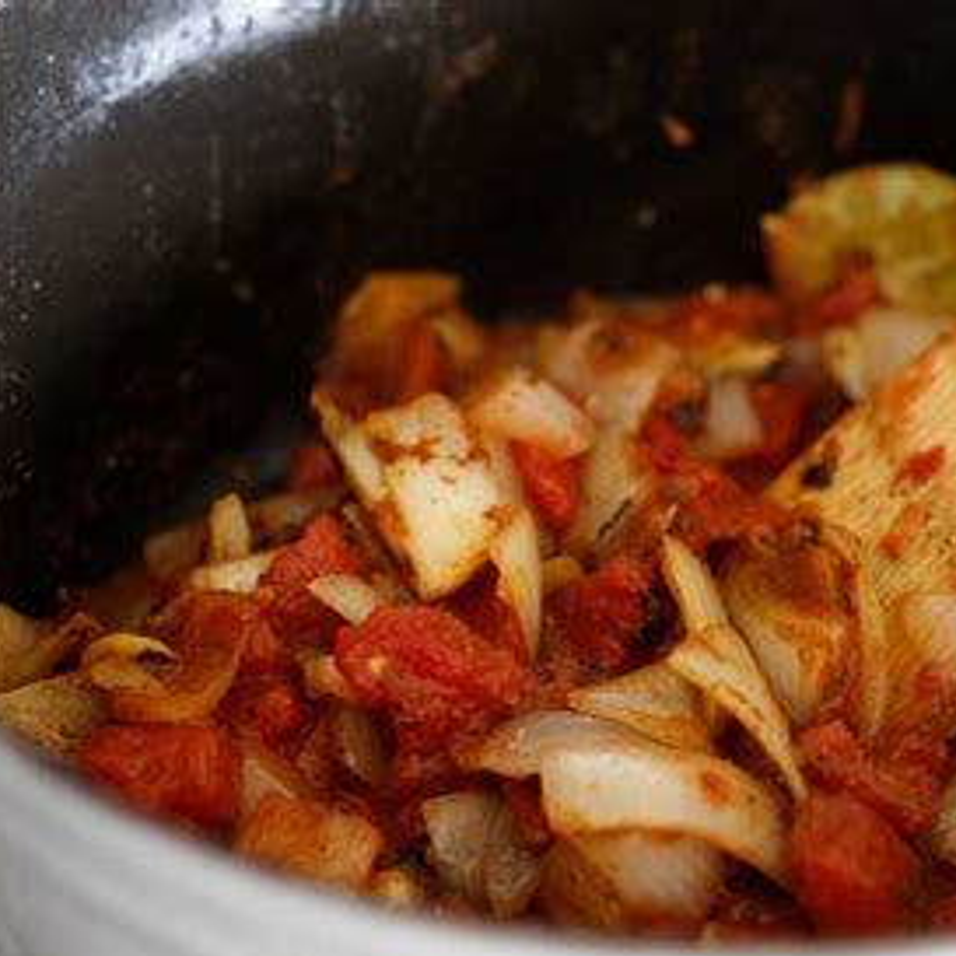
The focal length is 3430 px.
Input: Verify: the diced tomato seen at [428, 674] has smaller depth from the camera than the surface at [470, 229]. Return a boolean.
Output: True
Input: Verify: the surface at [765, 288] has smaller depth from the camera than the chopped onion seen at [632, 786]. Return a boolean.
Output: False
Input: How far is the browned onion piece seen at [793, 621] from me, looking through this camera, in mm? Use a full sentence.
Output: The browned onion piece seen at [793, 621] is at a depth of 493 millimeters.
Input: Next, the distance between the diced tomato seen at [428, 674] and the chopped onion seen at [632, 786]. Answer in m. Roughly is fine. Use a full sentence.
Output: distance from the diced tomato seen at [428, 674] to the chopped onion seen at [632, 786] is roughly 0.05 meters
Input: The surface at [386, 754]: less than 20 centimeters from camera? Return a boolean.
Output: False
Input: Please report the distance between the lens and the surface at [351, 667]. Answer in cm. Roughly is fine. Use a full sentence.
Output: From the lens, the surface at [351, 667] is about 49 centimeters away.
